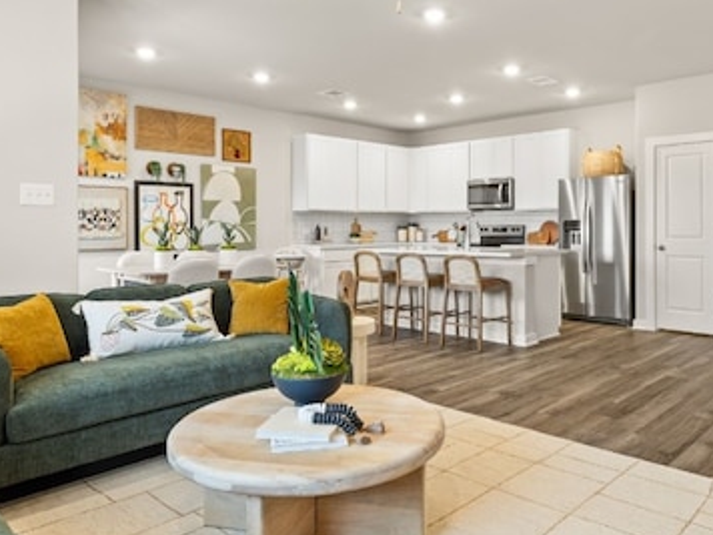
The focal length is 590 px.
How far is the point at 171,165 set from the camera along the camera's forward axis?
22.0 ft

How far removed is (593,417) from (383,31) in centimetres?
318

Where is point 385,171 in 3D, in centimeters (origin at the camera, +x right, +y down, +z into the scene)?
(45, -143, 863)

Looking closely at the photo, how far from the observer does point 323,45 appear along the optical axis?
4.93 metres

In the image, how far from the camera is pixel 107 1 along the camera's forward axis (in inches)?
162

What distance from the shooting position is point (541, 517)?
2.29 m

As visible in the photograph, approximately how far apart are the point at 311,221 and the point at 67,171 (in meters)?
4.64

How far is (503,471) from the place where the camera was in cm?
270

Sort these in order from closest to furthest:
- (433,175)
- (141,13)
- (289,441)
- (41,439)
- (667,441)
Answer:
(289,441)
(41,439)
(667,441)
(141,13)
(433,175)

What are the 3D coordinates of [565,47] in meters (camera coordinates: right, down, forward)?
(1.80, -1.89, 4.82)

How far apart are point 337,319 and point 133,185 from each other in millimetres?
3906

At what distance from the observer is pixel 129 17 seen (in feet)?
14.4

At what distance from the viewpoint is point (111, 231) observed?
6327 millimetres

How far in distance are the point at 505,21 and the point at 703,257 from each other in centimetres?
330

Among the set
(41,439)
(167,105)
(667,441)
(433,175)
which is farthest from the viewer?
(433,175)

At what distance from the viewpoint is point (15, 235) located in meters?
3.46

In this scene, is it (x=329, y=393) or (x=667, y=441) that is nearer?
(x=329, y=393)

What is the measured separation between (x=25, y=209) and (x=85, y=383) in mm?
1377

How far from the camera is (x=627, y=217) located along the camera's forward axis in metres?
6.33

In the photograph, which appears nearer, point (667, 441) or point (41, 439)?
point (41, 439)

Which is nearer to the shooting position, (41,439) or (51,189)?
(41,439)

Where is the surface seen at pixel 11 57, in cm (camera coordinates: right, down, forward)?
(-190, -117, 338)

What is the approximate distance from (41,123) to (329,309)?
1.95m
